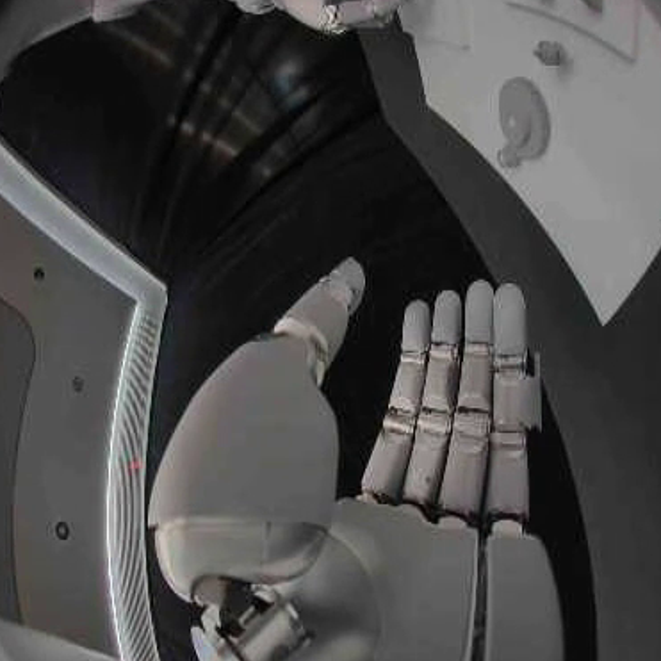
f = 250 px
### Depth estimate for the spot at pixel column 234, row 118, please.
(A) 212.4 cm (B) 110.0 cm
(B)

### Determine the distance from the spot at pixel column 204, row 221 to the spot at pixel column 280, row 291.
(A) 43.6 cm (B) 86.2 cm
(B)

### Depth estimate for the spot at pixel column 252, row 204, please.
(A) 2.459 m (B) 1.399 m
(B)

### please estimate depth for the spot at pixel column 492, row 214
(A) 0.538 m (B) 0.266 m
(B)

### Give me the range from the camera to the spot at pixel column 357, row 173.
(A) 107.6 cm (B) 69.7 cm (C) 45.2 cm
(A)

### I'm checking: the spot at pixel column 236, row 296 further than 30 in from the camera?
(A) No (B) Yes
(B)

